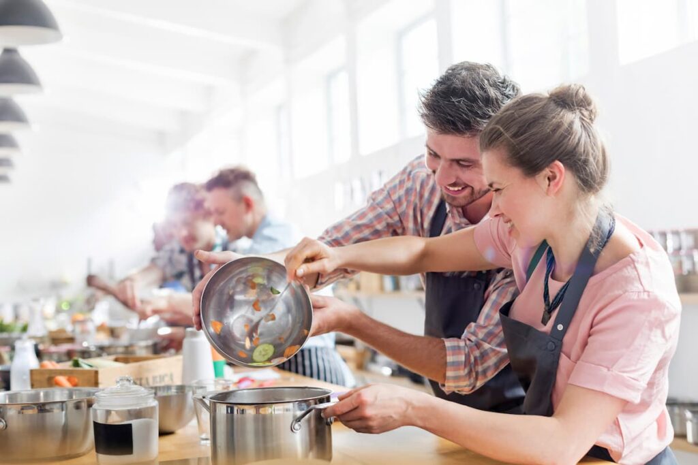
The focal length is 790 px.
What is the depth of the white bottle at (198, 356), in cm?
226.8
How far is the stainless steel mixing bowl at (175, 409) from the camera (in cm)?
184.9
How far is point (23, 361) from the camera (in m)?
2.426
